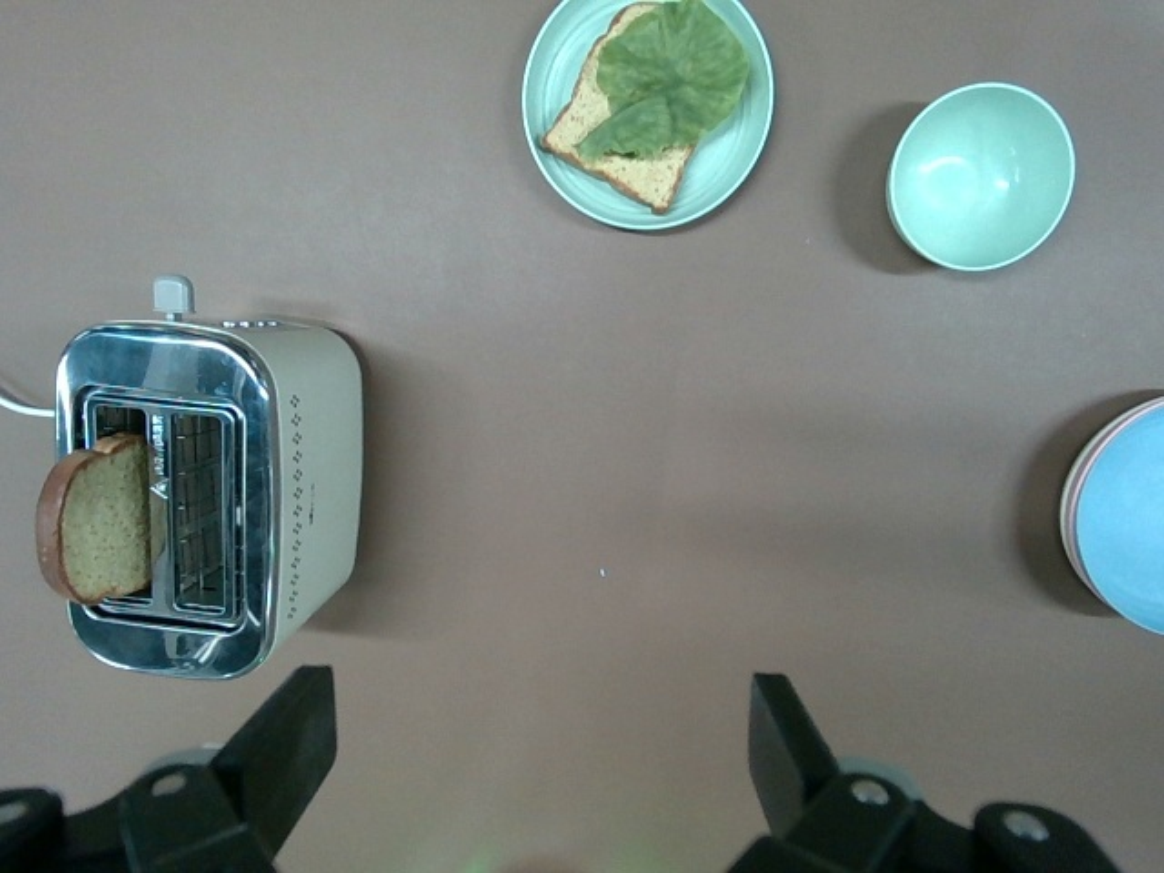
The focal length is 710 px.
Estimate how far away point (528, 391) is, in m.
0.62
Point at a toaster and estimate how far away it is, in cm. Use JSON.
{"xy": [244, 408], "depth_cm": 45.8}
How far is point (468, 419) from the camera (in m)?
0.63
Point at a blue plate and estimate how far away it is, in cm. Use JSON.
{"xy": [724, 155], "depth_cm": 57.0}
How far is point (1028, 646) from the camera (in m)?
0.64
